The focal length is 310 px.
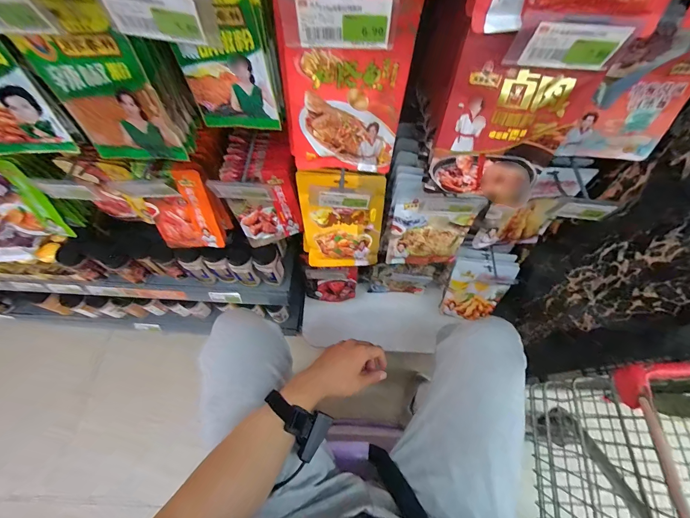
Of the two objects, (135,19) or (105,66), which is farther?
(105,66)

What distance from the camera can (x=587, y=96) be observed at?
1.162ft

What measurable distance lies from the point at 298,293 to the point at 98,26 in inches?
28.77

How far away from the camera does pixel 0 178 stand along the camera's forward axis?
1.785ft

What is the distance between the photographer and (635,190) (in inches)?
20.11

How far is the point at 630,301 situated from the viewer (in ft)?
1.662

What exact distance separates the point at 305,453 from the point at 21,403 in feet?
3.498

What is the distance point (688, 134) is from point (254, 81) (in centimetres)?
60.8

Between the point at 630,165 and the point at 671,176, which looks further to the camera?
the point at 630,165

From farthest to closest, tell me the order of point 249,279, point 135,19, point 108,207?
point 249,279 → point 108,207 → point 135,19

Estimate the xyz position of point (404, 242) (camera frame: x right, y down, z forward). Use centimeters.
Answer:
(12.4, -3.6, 65.2)

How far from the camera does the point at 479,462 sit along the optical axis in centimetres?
45.0

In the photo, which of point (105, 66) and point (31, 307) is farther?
point (31, 307)

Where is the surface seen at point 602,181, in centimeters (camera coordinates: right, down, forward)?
(47.6, -14.4, 57.0)

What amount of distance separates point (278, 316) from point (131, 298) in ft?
1.300

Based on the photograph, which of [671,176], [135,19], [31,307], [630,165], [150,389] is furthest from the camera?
[150,389]

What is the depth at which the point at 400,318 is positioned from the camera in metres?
1.025

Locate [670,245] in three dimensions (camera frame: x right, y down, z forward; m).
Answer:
(0.476, -0.020, 0.450)

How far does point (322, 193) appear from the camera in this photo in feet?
1.570

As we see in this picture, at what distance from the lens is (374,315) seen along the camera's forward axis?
1028mm

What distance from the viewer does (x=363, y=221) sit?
0.606 meters

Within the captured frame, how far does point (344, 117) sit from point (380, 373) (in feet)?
1.346

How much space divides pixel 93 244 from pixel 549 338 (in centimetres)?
107.1
